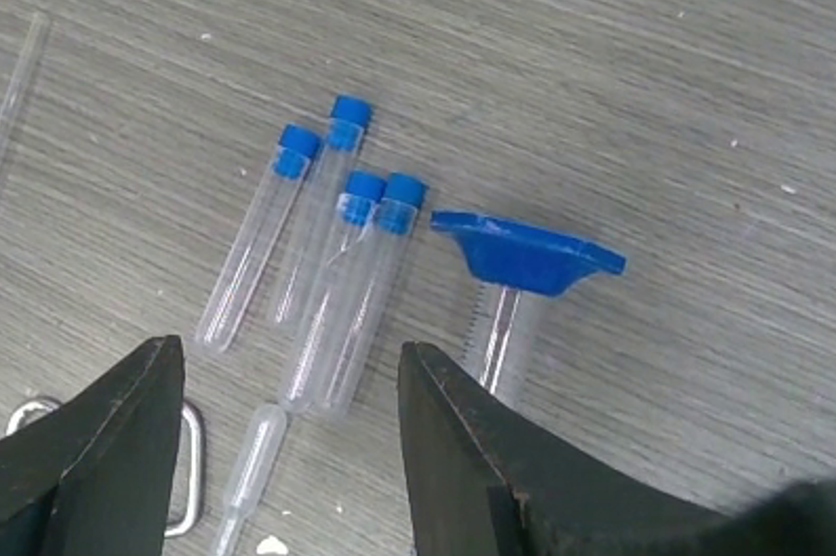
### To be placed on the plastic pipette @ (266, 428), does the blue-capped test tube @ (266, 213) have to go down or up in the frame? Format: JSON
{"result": "down"}

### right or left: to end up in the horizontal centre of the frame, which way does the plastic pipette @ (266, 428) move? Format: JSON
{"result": "right"}

